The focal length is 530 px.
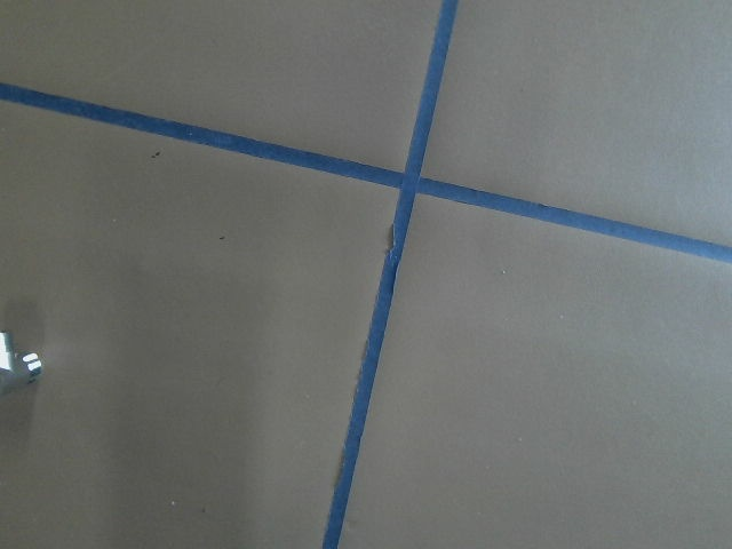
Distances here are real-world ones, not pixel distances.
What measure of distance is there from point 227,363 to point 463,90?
23.0cm

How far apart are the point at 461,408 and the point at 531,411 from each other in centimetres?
4.7

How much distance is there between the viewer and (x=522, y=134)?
34.0 cm

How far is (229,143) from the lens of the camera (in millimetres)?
330

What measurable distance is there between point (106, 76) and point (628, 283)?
0.357 meters

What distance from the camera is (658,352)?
35.4 cm

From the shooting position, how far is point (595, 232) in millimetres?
347

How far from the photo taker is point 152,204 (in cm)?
33.0

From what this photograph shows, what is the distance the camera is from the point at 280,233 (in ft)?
1.101

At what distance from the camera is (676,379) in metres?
0.356

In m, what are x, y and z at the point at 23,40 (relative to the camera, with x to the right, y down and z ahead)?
(-0.210, -0.142, 0.320)

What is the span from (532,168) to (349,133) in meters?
0.120

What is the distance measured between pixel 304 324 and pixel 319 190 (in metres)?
0.086

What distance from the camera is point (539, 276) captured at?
1.136 feet

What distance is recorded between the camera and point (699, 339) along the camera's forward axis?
35.5 centimetres

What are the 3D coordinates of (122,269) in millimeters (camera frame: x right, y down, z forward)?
(-153, -2, 331)

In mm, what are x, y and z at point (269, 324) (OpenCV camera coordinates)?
(-63, 33, 338)

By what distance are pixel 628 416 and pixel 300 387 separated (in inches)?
8.68
